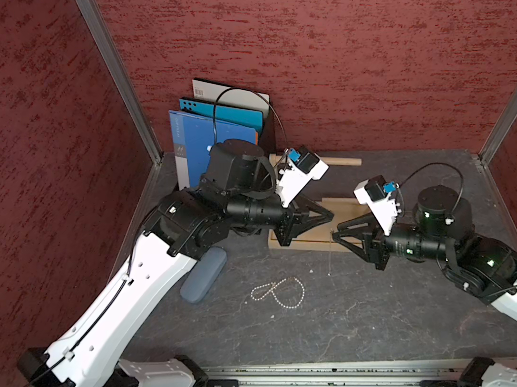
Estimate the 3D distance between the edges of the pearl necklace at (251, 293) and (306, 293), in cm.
14.5
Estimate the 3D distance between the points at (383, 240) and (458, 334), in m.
0.474
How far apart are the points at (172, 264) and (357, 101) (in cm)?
83.9
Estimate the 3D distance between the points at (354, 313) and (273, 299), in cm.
21.2
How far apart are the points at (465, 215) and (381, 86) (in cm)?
66.4
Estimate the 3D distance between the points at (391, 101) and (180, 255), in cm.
87.5
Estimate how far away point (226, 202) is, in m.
0.459
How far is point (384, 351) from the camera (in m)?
0.823
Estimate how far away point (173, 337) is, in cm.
84.1
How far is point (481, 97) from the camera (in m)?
1.083
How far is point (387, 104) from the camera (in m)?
1.099
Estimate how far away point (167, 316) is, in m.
0.869
